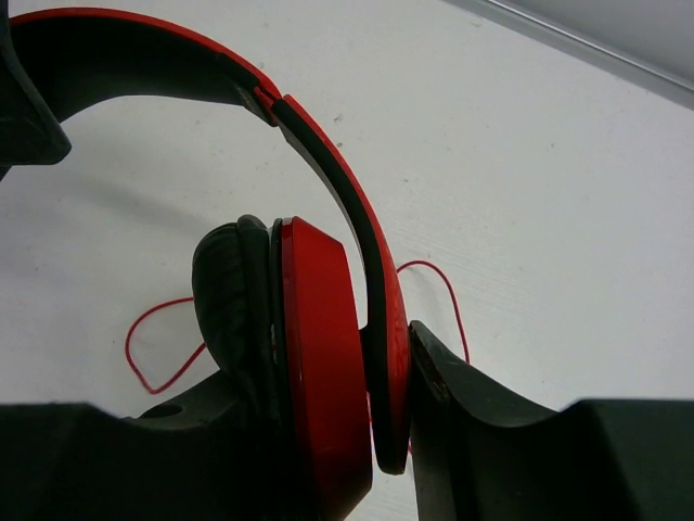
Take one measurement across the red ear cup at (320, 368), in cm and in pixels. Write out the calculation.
Physical span ≈ 1.8 cm
Edge pixels: (288, 372), (364, 364)
Apparent span = √((364 − 288)² + (372 − 364)²) = 76 px
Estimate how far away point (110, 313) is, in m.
0.335
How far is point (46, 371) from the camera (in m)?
0.320
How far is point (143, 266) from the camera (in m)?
0.347
